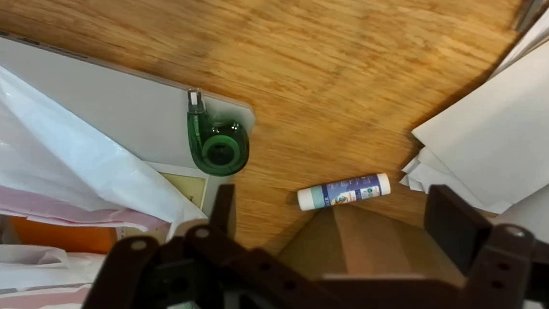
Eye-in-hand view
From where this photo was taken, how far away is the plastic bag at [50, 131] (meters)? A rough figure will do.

Measured from the camera, the plastic bag at [50, 131] is 0.28 meters away.

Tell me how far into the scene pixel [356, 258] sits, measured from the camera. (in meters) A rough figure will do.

The depth of pixel [356, 258] is 0.35 meters.

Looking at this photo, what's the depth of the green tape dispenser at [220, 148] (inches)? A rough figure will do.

The camera sees the green tape dispenser at [220, 148] at a depth of 12 inches.

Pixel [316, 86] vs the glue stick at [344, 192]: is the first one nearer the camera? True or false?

True.

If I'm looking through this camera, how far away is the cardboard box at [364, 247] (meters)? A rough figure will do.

The cardboard box at [364, 247] has a depth from the camera of 0.36 meters.

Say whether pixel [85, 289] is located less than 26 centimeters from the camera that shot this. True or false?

False.

